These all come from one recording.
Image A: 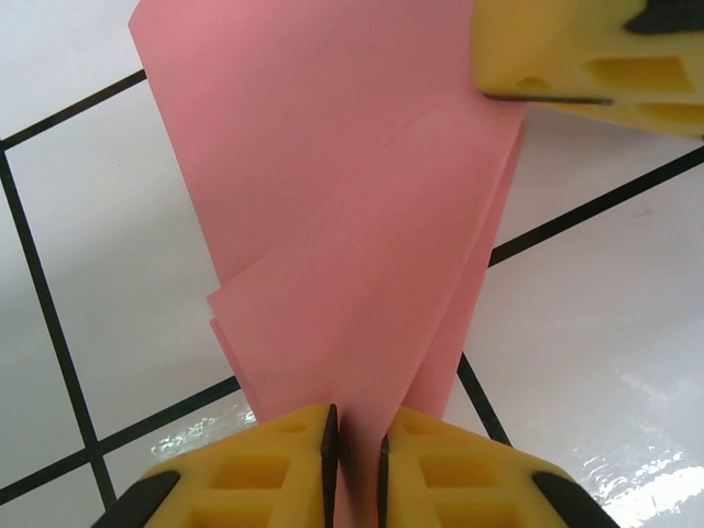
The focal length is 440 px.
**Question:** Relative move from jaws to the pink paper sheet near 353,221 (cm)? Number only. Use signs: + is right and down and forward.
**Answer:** (-0.1, -3.1, 4.1)

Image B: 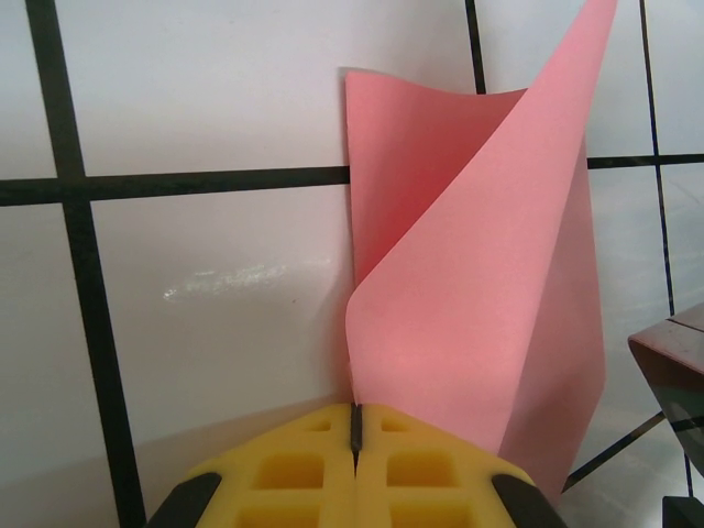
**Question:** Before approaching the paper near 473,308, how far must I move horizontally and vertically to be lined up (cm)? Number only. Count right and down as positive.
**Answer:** (2.9, -1.6)

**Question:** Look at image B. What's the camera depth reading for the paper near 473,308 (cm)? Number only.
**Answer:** 10.6

